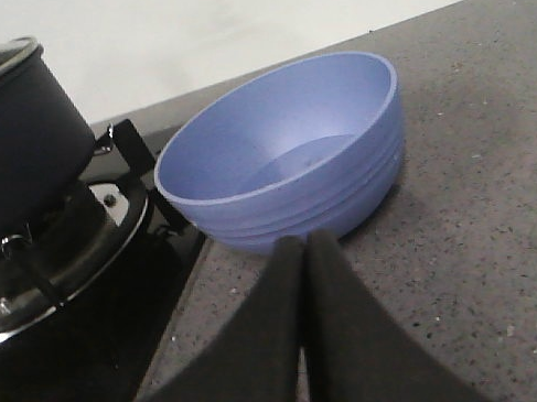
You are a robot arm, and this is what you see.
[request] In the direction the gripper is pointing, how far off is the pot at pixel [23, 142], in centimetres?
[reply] Approximately 22.0 cm.
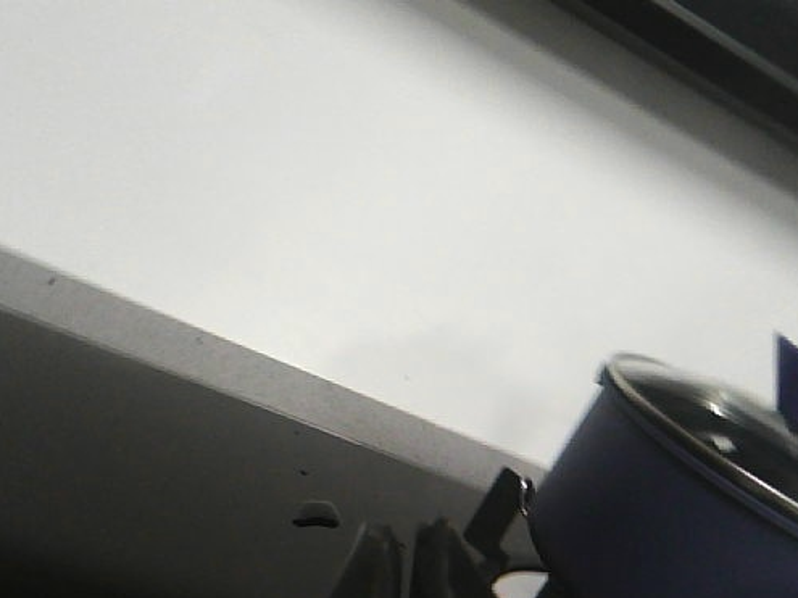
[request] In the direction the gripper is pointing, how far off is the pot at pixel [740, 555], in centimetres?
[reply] Approximately 14.8 cm.
